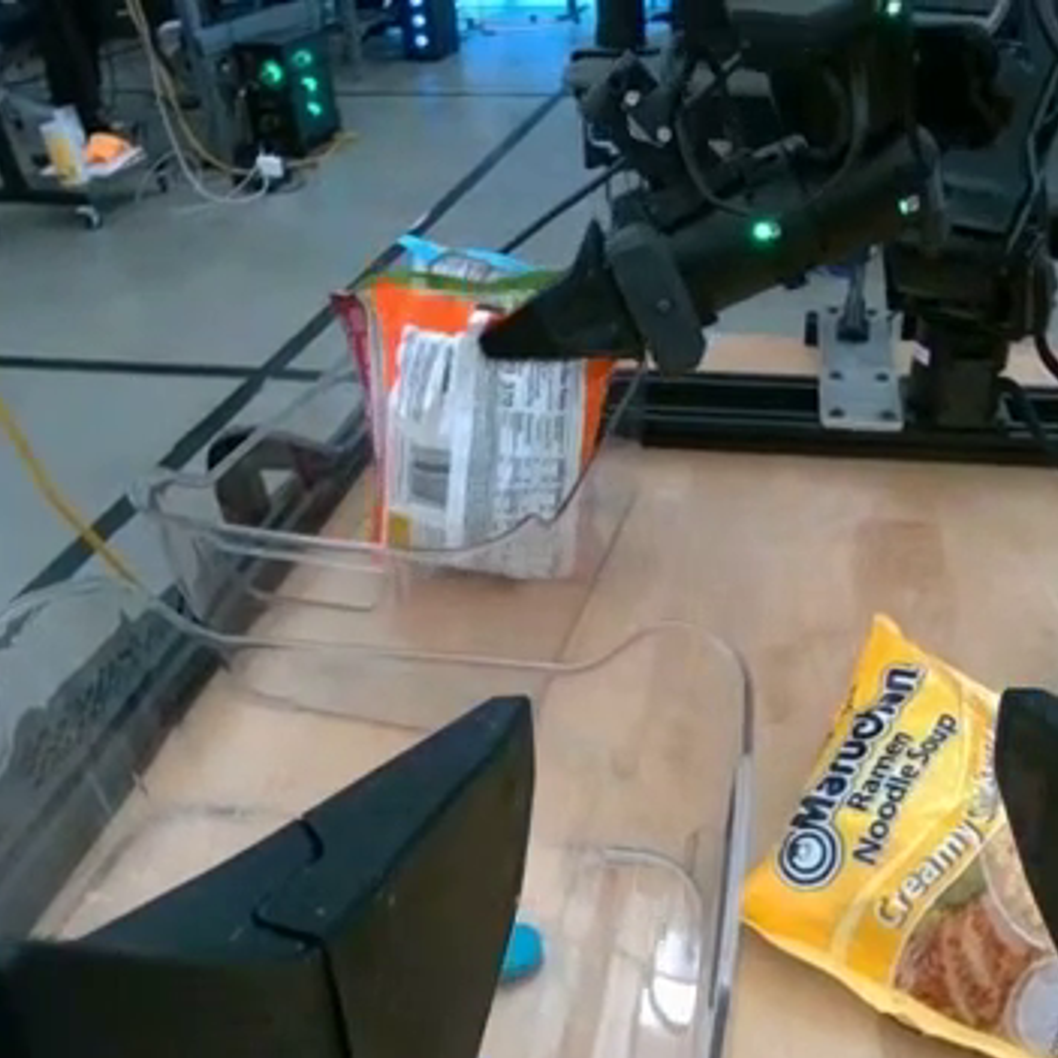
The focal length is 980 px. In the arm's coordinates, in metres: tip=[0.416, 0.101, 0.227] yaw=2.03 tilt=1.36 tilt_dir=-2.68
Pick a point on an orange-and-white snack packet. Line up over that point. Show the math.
Orange-and-white snack packet: at (462, 408)
Going straight down, the gripper lands: below the picture
Offset right in the picture ≈ -0.109 m
Offset up in the picture ≈ 0.332 m
Picture right, in the arm's axes = (cos(yaw), sin(yaw)) = (cos(2.03), sin(2.03)) = (-0.443, 0.896)
Picture up, in the arm's axes = (-sin(yaw), cos(yaw)) = (-0.896, -0.443)
Move = offset right × picture right + offset up × picture up = -0.109 × (-0.443, 0.896) + 0.332 × (-0.896, -0.443) = (-0.249, -0.245) m
Goal = tip + move = (0.416, 0.101) + (-0.249, -0.245) = (0.167, -0.144) m
Distance to move = √((-0.249)² + (-0.245)²) = 0.349 m
Lined up before the move (within 0.02 m)? 0.349 ≥ 0.02, so no
